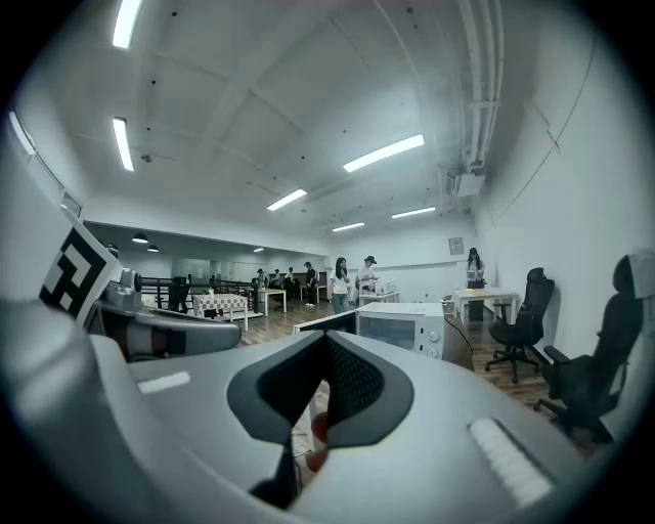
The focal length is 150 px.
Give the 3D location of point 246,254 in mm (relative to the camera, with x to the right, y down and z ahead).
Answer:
(-3191, -88, 5608)

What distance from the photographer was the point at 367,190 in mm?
3917

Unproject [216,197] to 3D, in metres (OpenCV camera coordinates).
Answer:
(-2.976, -1.588, 3.453)

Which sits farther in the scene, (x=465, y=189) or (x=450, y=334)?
(x=465, y=189)

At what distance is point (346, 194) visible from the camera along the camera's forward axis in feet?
13.753

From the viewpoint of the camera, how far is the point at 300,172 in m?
3.355

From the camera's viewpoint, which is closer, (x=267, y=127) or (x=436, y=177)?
(x=267, y=127)

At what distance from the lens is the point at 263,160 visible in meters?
2.929

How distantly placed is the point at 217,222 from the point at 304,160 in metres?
2.716

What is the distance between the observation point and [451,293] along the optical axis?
4.035m

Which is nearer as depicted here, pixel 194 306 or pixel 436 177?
pixel 194 306

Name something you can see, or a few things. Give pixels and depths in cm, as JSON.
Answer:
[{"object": "microwave", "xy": [404, 326], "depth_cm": 80.4}]

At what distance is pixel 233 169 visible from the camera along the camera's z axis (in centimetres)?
304.2

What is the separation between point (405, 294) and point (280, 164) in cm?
535.5

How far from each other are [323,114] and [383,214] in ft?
12.056

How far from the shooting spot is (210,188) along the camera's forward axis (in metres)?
3.303

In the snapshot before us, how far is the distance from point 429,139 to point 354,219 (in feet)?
11.504

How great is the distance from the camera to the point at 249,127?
2107mm
